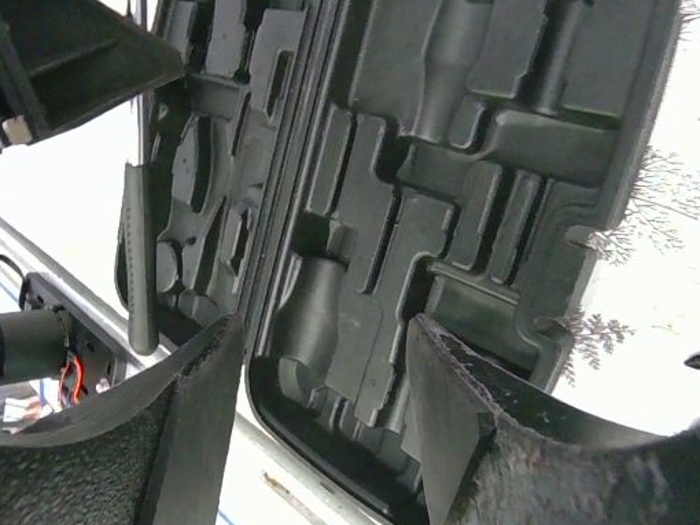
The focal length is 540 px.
(1) ok so point column 88, row 142 and point column 385, row 210, which one is further away from the camera in this shot
A. point column 385, row 210
B. point column 88, row 142
Solution: B
(2) How far does point column 118, row 61 lie from the point of view of this shot?
A. 221 mm
B. 116 mm
C. 422 mm
D. 61 mm
Solution: A
(3) Which object has the greater depth, point column 612, row 184 or point column 445, row 347?
A. point column 445, row 347
B. point column 612, row 184
Solution: B
